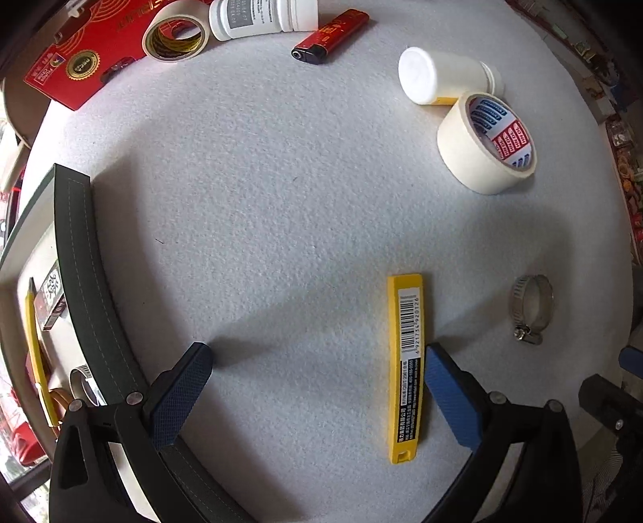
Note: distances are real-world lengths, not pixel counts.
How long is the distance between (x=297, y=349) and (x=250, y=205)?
0.08 metres

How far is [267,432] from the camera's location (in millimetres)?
120

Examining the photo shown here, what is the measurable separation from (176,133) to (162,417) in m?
0.15

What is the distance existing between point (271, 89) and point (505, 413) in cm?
19.1

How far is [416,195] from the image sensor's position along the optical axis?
118 millimetres

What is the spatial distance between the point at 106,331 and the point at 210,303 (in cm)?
8.6

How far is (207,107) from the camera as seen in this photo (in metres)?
0.12

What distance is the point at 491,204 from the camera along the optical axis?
118mm

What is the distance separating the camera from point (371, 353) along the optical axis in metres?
0.12

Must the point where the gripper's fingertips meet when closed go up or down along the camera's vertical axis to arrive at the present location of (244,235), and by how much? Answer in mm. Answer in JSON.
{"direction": "up", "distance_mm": 54}

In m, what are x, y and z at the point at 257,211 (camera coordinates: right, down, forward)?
(-0.029, -0.031, 0.118)

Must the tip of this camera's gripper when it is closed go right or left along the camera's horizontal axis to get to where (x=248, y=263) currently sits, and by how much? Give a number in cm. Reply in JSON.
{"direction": "left", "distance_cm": 3.3}

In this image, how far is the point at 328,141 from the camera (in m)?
0.12

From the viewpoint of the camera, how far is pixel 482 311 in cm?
11.8

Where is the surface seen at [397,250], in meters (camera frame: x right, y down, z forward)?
(0.041, -0.012, 0.119)

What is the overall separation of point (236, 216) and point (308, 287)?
0.168ft

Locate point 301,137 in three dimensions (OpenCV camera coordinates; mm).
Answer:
(-7, -73, 118)

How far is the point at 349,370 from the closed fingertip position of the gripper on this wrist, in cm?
2.6

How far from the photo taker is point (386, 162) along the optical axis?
0.387 ft

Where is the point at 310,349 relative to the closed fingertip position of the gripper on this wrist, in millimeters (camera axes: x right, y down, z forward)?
(-2, 3, -11)

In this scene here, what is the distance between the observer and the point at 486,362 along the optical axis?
0.12 metres
